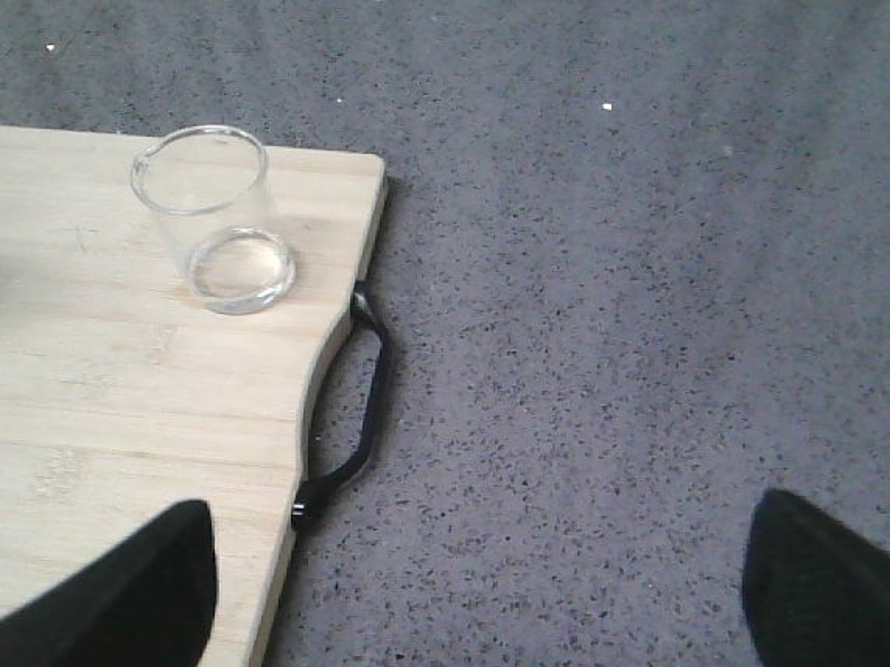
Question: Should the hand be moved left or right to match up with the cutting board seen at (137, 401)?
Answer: left

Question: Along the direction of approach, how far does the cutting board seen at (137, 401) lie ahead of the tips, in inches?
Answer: around 6.6 inches

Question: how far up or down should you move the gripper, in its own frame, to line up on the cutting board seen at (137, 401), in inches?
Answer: down: 2.0 inches

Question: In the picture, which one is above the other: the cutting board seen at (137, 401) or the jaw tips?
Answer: the cutting board seen at (137, 401)

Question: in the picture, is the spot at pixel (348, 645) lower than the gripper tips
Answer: yes

